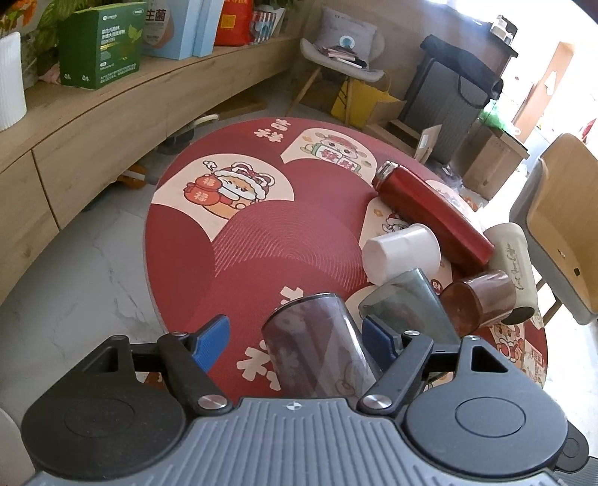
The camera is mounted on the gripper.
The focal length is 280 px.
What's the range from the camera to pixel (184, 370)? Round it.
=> about 7 centimetres
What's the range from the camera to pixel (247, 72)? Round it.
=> about 102 centimetres
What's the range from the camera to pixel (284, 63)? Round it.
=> about 140 centimetres
